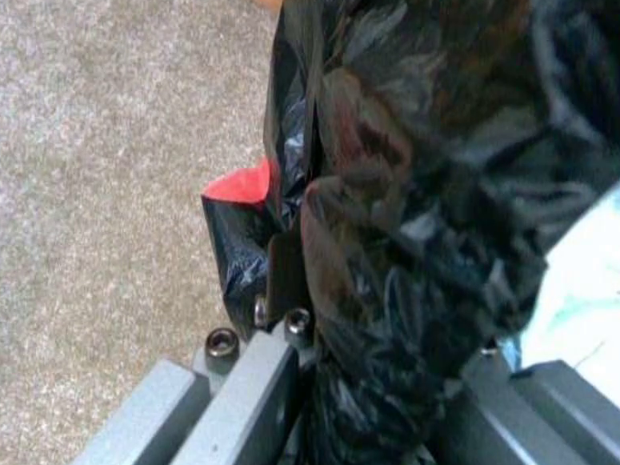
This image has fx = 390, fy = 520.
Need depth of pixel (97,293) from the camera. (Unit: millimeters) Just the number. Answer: 309
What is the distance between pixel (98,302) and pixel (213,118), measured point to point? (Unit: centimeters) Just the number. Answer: 16.2
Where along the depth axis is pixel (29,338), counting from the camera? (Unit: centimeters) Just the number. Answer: 28.8
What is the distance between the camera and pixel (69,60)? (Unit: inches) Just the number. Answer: 13.9
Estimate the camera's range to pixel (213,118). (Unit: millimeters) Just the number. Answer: 373
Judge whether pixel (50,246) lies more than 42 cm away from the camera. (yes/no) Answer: no
